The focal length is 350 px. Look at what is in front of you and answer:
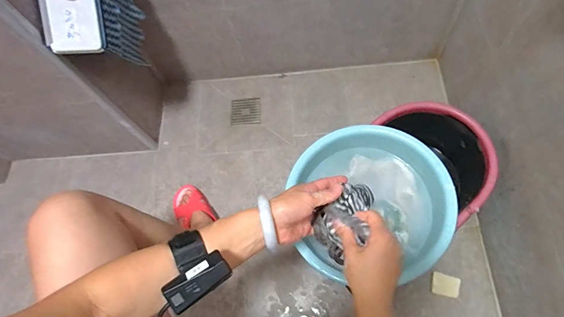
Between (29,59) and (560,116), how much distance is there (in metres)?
0.961

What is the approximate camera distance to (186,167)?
1.050 m

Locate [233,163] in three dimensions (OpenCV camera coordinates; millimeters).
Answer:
(-145, 14, 1038)

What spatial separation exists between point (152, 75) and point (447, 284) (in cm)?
88.9

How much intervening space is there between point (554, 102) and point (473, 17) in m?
0.386

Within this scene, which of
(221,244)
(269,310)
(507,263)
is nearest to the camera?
(221,244)

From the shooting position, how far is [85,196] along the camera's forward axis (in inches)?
21.35

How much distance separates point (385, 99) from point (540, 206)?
568mm

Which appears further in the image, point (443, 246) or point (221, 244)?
point (443, 246)

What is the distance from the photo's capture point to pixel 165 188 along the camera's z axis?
102.4cm

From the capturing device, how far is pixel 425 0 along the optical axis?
87.0 cm

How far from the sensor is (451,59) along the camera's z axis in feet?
3.168

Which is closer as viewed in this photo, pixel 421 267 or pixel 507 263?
pixel 421 267

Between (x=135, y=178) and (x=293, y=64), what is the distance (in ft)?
1.950

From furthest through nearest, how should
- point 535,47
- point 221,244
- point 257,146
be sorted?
point 257,146
point 535,47
point 221,244

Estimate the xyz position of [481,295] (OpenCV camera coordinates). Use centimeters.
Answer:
(46.7, 32.2, 79.5)

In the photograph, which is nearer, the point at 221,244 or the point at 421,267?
the point at 221,244

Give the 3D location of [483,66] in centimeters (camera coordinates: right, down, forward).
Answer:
(45.5, -20.8, 77.2)

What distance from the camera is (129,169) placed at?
1048 mm

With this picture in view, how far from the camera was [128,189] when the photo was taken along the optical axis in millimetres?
1015

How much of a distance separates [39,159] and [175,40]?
21.48 inches

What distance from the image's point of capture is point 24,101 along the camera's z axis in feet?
2.698

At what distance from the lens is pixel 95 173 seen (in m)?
1.045
